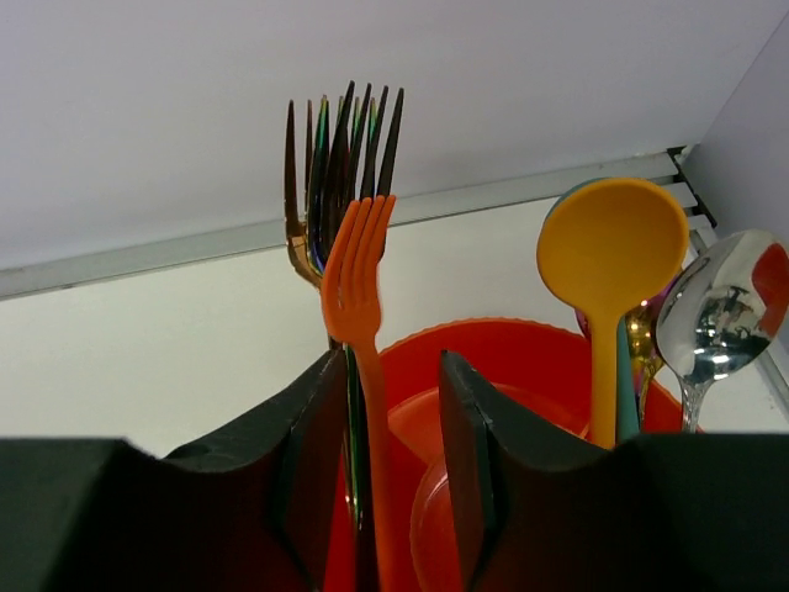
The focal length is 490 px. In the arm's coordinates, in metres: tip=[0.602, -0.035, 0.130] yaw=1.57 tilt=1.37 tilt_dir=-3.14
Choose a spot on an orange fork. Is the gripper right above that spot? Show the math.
Orange fork: pixel (359, 284)
Where the gripper would land: (391, 368)
Gap right in the image ≈ -0.008 m
Gap up in the image ≈ 0.018 m
Image right, in the arm's axes = (cos(yaw), sin(yaw)) = (cos(1.57), sin(1.57)) = (0.001, 1.000)
Image up, in the arm's axes = (-sin(yaw), cos(yaw)) = (-1.000, 0.001)
Move = gap right × image right + gap up × image up = -0.008 × (0.001, 1.000) + 0.018 × (-1.000, 0.001) = (-0.018, -0.008) m
New position = tip + move = (0.602, -0.035) + (-0.018, -0.008) = (0.584, -0.043) m
Length of the move = √((-0.018)² + (-0.008)²) = 0.01970 m
Lined up (within 0.02 m)? 0.01970 < 0.02, so yes
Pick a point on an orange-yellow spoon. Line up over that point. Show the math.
Orange-yellow spoon: pixel (613, 253)
Where the gripper would land: (391, 368)
Gap right in the image ≈ 0.064 m
Gap up in the image ≈ 0.021 m
Image right, in the arm's axes = (cos(yaw), sin(yaw)) = (cos(1.57), sin(1.57)) = (0.001, 1.000)
Image up, in the arm's axes = (-sin(yaw), cos(yaw)) = (-1.000, 0.001)
Move = gap right × image right + gap up × image up = 0.064 × (0.001, 1.000) + 0.021 × (-1.000, 0.001) = (-0.021, 0.064) m
New position = tip + move = (0.602, -0.035) + (-0.021, 0.064) = (0.581, 0.029) m
Length of the move = √((-0.021)² + 0.064²) = 0.067 m
Lined up before moving (within 0.02 m)? 0.067 ≥ 0.02, so no
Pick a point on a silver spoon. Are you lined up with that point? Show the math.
Silver spoon: pixel (721, 310)
Where the gripper would land: (391, 368)
Gap right in the image ≈ 0.093 m
Gap up in the image ≈ 0.006 m
Image right, in the arm's axes = (cos(yaw), sin(yaw)) = (cos(1.57), sin(1.57)) = (0.001, 1.000)
Image up, in the arm's axes = (-sin(yaw), cos(yaw)) = (-1.000, 0.001)
Move = gap right × image right + gap up × image up = 0.093 × (0.001, 1.000) + 0.006 × (-1.000, 0.001) = (-0.006, 0.093) m
New position = tip + move = (0.602, -0.035) + (-0.006, 0.093) = (0.596, 0.058) m
Length of the move = √((-0.006)² + 0.093²) = 0.093 m
Lined up (within 0.02 m)? 0.093 ≥ 0.02, so no
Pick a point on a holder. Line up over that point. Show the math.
Holder: pixel (518, 358)
Where the gripper would land: (391, 368)
Gap right in the image ≈ 0.051 m
Gap up in the image ≈ 0.020 m
Image right, in the arm's axes = (cos(yaw), sin(yaw)) = (cos(1.57), sin(1.57)) = (0.001, 1.000)
Image up, in the arm's axes = (-sin(yaw), cos(yaw)) = (-1.000, 0.001)
Move = gap right × image right + gap up × image up = 0.051 × (0.001, 1.000) + 0.020 × (-1.000, 0.001) = (-0.020, 0.051) m
New position = tip + move = (0.602, -0.035) + (-0.020, 0.051) = (0.582, 0.016) m
Length of the move = √((-0.020)² + 0.051²) = 0.055 m
Lined up before moving (within 0.02 m)? 0.055 ≥ 0.02, so no
